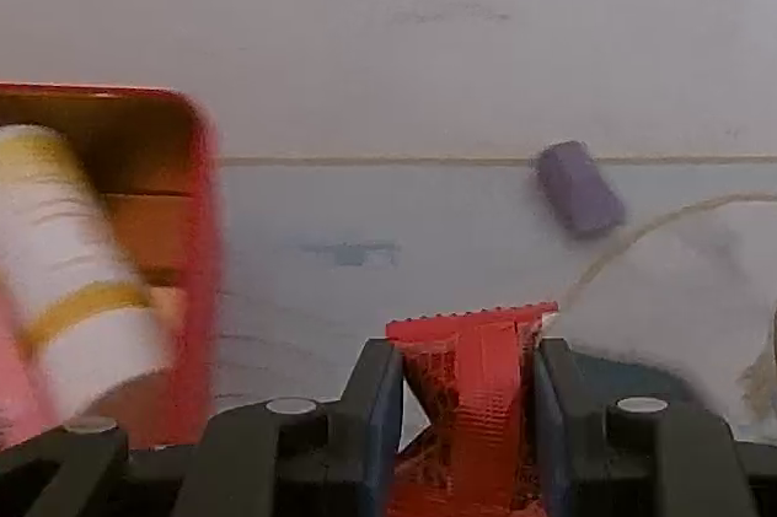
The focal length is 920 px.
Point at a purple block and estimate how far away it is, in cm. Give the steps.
Location: (579, 192)
Edges: (548, 148), (605, 232)
Span in pixels = √((605 − 548)² + (232 − 148)²) = 102 px
Physical span ≈ 3.9 cm
Distance from the camera = focal length × physical span / span in pixels = 920 × 3.9 / 102 = 35.2 cm
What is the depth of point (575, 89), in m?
0.396
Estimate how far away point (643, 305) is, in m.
0.324
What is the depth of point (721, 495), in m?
0.082
